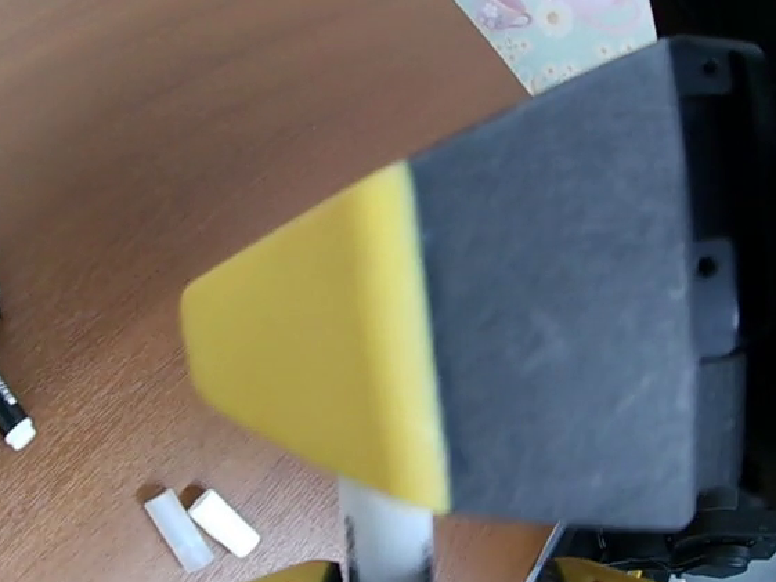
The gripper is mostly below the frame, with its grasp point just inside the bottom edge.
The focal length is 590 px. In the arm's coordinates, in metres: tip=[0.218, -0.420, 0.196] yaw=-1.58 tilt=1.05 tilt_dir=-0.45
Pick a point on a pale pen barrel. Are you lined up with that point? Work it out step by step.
Pale pen barrel: at (388, 546)
Where the gripper would land if it went straight down: (205, 539)
Gap right in the image: about -0.020 m (as if seen from straight overhead; perspective puts the point's pixel right of the landing spot)
Gap up in the image: about 0.006 m
Image right, in the arm's axes = (cos(yaw), sin(yaw)) = (cos(-1.58), sin(-1.58)) = (-0.009, -1.000)
Image up, in the arm's axes = (-sin(yaw), cos(yaw)) = (1.000, -0.009)
Move = gap right * image right + gap up * image up = -0.020 * (-0.009, -1.000) + 0.006 * (1.000, -0.009) = (0.006, 0.020) m
Target = tip + move = (0.218, -0.420) + (0.006, 0.020) = (0.224, -0.400) m
Length of the move = sqrt(0.006^2 + 0.020^2) = 0.021 m
Lined up (within 0.02 m)? 0.021 >= 0.02, so no
